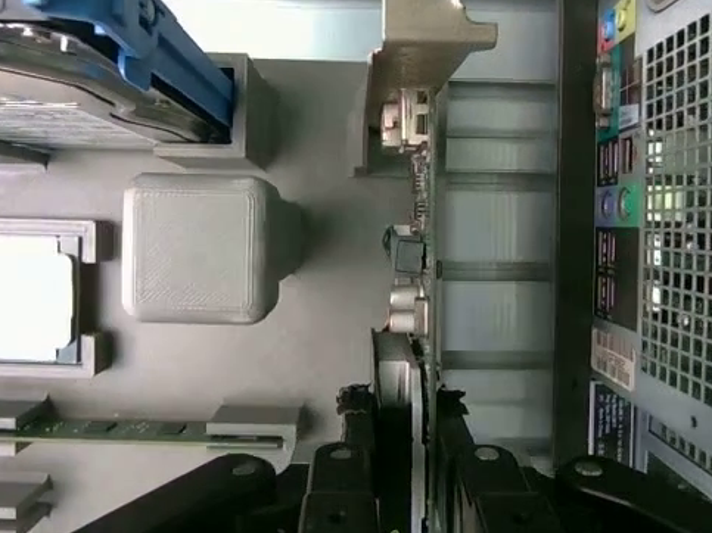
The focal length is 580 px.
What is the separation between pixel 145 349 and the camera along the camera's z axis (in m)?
0.253

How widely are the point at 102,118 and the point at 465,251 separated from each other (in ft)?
0.508

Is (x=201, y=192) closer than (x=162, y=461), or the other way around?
(x=201, y=192)

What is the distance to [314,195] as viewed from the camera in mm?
248

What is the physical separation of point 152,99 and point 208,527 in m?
0.108

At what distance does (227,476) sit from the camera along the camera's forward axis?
0.329ft

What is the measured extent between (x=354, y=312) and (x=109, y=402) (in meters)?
0.113

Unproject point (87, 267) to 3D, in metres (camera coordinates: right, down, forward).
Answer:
(-0.114, 0.000, 0.249)

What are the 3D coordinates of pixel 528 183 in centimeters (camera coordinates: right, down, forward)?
(7.5, -3.6, 24.9)

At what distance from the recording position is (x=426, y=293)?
0.488ft

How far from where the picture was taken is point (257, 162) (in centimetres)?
22.9

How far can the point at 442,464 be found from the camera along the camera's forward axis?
0.406ft

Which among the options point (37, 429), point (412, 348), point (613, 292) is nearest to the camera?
point (412, 348)

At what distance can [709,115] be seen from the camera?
6.15 inches

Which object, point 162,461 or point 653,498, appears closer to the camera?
point 653,498

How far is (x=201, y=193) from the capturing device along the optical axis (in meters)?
0.109

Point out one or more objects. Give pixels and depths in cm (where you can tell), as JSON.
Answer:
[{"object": "gpu", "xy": [414, 226]}, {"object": "grey support block", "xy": [249, 115], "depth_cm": 21.1}]

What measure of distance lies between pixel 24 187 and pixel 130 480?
13.4 cm
